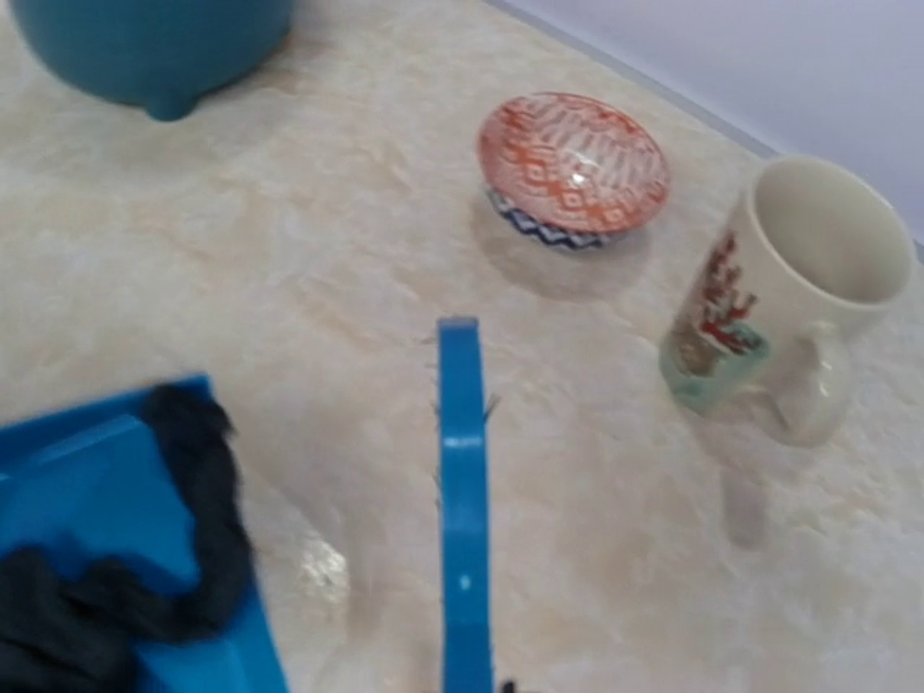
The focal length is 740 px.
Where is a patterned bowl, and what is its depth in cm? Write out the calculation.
Position in the image: (573, 162)
Edge pixels: (481, 127), (655, 214)
Size in pixels = sqrt((655 - 481)**2 + (214 - 127)**2) = 195 px
Physical size ~ 11.7 cm
Distance from the camera = focal length * physical size / size in pixels = 740 * 11.7 / 195 = 44.4 cm
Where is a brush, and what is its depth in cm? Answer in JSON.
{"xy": [459, 493], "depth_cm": 11.5}
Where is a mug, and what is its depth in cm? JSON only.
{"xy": [787, 280], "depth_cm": 30.3}
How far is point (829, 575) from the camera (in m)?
0.375
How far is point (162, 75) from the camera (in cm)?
43.9
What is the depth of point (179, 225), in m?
0.435
